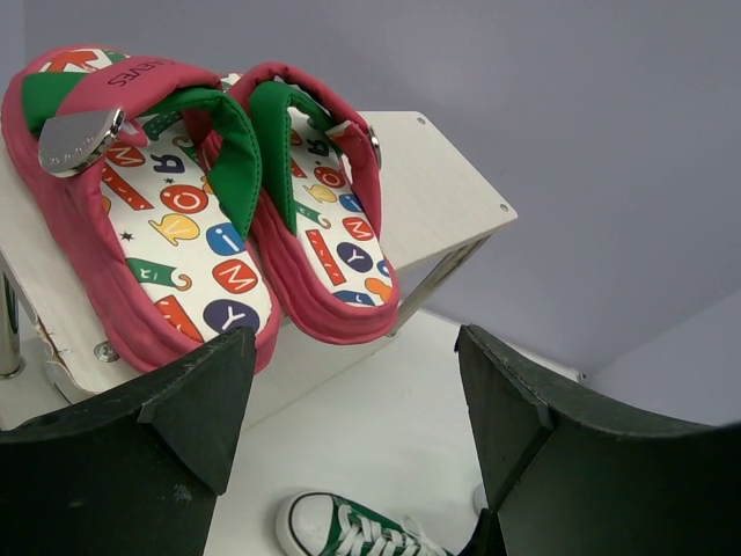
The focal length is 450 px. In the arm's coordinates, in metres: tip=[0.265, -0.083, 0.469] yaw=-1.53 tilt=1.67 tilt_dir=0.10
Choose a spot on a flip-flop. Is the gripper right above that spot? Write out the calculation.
Flip-flop: pixel (151, 231)
Spot straight below the gripper: (279, 424)
Error right in the picture: about -0.081 m
Error up in the picture: about 0.082 m
Picture right, in the arm's axes = (cos(yaw), sin(yaw)) = (cos(-1.53), sin(-1.53)) = (0.041, -0.999)
Picture up, in the arm's axes = (-sin(yaw), cos(yaw)) = (0.999, 0.041)
Move = error right * picture right + error up * picture up = -0.081 * (0.041, -0.999) + 0.082 * (0.999, 0.041) = (0.079, 0.084) m
New position = tip + move = (0.265, -0.083) + (0.079, 0.084) = (0.344, 0.001) m
Length of the move = sqrt(0.079^2 + 0.084^2) = 0.115 m
Lined up (within 0.02 m)? 0.115 >= 0.02, so no
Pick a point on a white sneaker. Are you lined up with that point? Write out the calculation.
White sneaker: pixel (320, 524)
Spot straight below the gripper: (279, 424)
Error right in the picture: about 0.163 m
Error up in the picture: about 0.077 m (measured parallel to the ground, though from here the point appears below the landing spot)
Picture right, in the arm's axes = (cos(yaw), sin(yaw)) = (cos(-1.53), sin(-1.53)) = (0.041, -0.999)
Picture up, in the arm's axes = (-sin(yaw), cos(yaw)) = (0.999, 0.041)
Move = error right * picture right + error up * picture up = 0.163 * (0.041, -0.999) + 0.077 * (0.999, 0.041) = (0.084, -0.160) m
New position = tip + move = (0.265, -0.083) + (0.084, -0.160) = (0.349, -0.243) m
Length of the move = sqrt(0.084^2 + (-0.160)^2) = 0.181 m
Lined up (within 0.02 m)? 0.181 >= 0.02, so no
